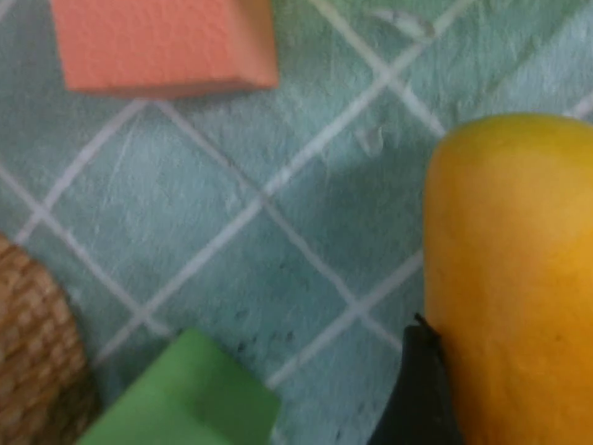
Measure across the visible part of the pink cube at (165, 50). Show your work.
Real size ≈ 4.8 cm
Edges: (58, 50), (275, 50)
Apparent size = 275 - 58 = 217 px
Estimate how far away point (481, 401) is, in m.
0.084
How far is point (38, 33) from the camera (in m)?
0.148
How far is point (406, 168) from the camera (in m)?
0.144
